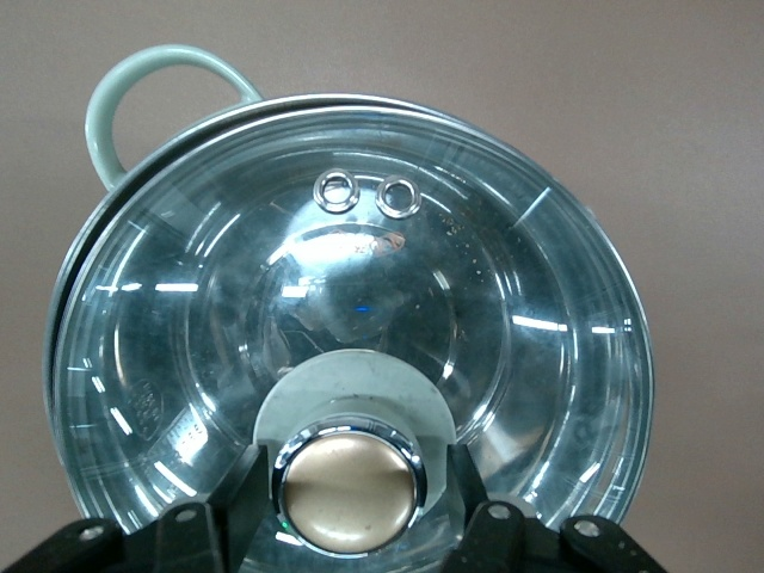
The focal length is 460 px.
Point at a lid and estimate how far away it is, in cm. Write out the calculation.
Pixel: (306, 227)
Endpoints: (51, 315), (641, 310)
Size in pixels = √((641 − 51)² + (315 − 310)²) = 590 px
True size ≈ 23.6 cm
Depth = focal length × true size / size in pixels = 460 × 23.6 / 590 = 18.4 cm
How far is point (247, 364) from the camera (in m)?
0.218
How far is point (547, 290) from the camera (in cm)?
20.5
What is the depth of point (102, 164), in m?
0.184
